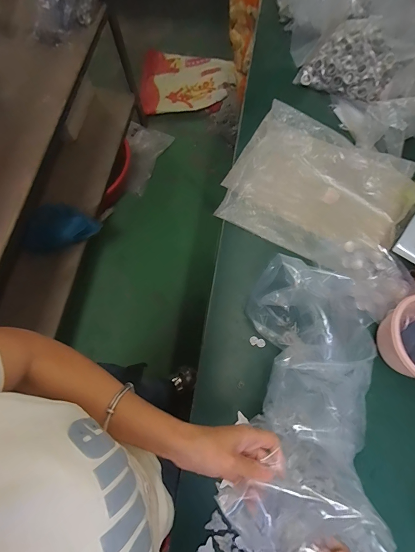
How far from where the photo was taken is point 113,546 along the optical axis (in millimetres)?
202

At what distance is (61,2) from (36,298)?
36.50 inches

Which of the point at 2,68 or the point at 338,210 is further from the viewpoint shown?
the point at 2,68

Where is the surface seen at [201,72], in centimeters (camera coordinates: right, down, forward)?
(-2.8, -101.3, 156.6)

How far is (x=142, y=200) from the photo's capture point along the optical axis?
1427mm

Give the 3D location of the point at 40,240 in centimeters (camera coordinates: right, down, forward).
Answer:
(-57.7, -12.1, 108.5)

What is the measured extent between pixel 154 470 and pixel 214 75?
5.477 feet

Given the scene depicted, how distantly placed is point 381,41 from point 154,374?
1.217 meters

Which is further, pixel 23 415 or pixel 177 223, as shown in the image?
pixel 177 223

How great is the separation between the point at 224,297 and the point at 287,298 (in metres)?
0.123

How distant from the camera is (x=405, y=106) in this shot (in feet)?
2.047

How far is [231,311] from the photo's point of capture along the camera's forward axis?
2.046 ft

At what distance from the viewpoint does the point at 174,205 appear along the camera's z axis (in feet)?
4.706

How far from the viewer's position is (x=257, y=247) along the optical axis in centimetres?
64.0

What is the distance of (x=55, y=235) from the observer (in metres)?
1.102

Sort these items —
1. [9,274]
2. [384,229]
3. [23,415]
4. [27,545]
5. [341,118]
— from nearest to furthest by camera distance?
[27,545] → [23,415] → [384,229] → [341,118] → [9,274]

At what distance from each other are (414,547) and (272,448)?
37.5 centimetres

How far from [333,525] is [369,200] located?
0.578 m

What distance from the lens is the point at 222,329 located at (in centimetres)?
61.7

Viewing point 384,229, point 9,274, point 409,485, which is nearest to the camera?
point 409,485

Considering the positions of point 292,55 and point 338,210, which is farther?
point 292,55

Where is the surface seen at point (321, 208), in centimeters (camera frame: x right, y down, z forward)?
(24.4, -14.6, 67.5)

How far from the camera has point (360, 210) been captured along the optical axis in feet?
2.174
